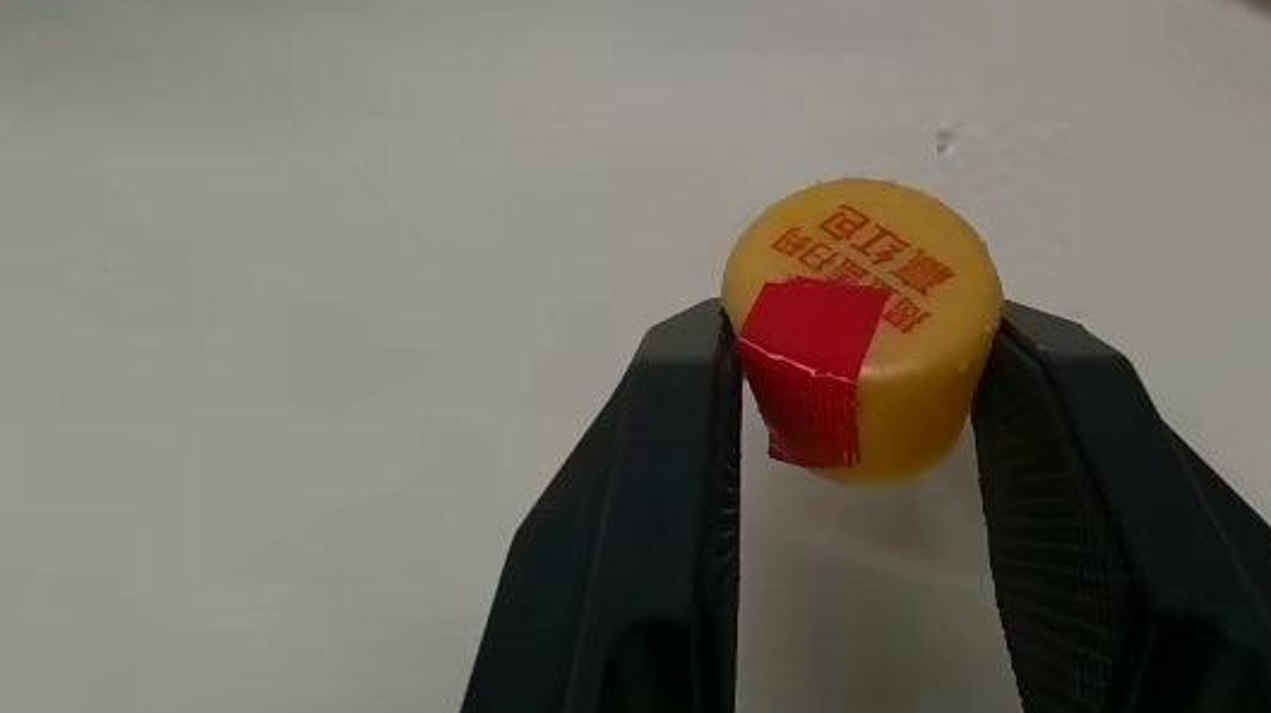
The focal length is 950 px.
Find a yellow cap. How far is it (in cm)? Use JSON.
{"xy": [863, 313], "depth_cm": 8.5}
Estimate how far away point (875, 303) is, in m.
0.085
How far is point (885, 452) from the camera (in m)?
0.088
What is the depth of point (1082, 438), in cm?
7.0
